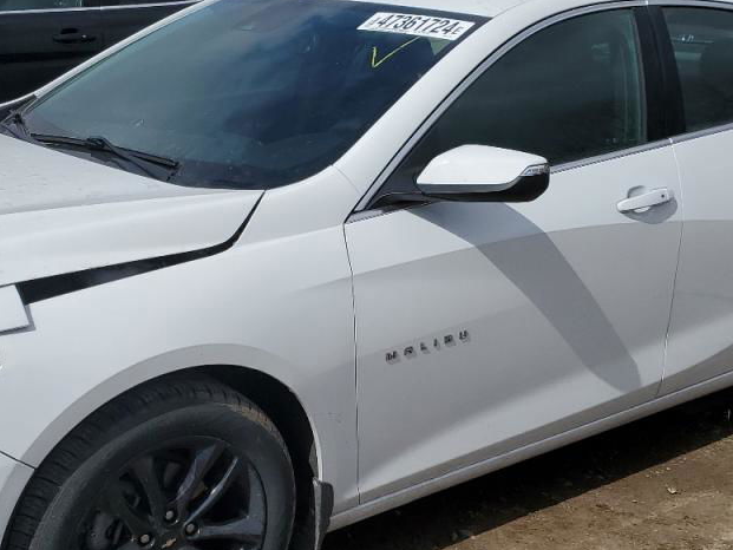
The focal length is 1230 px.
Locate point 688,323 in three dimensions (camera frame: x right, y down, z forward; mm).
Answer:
(1023, 158, 4009)

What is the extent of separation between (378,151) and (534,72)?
66 cm

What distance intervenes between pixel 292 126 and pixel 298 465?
91 cm

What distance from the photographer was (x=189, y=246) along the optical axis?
2854 millimetres

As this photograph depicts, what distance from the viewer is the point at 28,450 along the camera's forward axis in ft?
8.35

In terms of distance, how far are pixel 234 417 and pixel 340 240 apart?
1.72 feet

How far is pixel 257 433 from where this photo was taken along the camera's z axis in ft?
9.65

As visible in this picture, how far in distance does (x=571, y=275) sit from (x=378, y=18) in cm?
95

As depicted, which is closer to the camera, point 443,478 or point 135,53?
point 443,478

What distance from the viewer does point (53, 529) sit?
2614mm

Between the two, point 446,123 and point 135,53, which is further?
point 135,53

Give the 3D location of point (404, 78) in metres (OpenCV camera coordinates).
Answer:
(0.10, -0.53, 3.40)

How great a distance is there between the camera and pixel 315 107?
11.1 feet

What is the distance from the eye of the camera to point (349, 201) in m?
3.12

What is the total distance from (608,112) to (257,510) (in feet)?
5.44

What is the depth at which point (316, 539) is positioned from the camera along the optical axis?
3.19m

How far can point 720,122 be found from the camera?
4.10 metres

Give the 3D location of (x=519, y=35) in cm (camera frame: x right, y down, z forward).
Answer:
(43, -68, 358)

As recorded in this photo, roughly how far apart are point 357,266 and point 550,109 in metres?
0.92

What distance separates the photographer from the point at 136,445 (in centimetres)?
272
